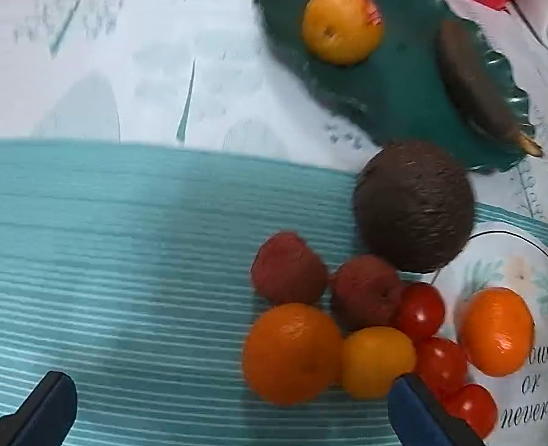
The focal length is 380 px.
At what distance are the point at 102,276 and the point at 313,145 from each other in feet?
0.431

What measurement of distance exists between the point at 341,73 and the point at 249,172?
103 mm

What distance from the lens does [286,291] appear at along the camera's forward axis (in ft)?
0.481

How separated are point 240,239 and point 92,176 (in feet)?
0.268

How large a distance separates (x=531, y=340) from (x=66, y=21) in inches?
14.11

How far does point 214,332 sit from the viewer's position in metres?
0.155

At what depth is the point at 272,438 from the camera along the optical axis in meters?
0.141

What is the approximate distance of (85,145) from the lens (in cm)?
17.9

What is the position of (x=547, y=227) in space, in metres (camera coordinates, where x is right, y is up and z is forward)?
(0.217, 0.005, 0.241)

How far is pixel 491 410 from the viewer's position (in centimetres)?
14.3

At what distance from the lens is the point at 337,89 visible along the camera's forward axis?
211 mm

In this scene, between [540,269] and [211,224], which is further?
[540,269]

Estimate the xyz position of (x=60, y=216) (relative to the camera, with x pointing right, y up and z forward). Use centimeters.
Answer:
(-10.2, 0.6, 16.0)

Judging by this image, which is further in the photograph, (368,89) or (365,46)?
(368,89)

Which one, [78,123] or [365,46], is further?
[365,46]

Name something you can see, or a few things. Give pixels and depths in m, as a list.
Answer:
- big orange (291, 353): 0.125 m
- teal striped runner (46, 284): 0.146 m

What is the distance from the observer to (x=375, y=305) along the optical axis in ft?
0.501

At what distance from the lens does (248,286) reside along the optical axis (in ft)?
0.548
